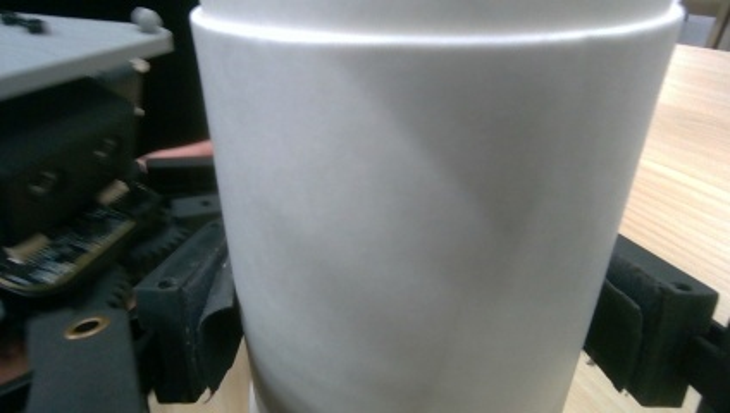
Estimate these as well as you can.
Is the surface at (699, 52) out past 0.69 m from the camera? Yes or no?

No.

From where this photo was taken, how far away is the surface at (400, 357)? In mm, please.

57 mm.

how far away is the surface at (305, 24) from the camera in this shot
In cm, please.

4.2 cm.

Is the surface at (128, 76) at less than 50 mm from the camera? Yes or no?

No.

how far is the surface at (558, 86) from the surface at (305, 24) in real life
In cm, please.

2.9 cm.

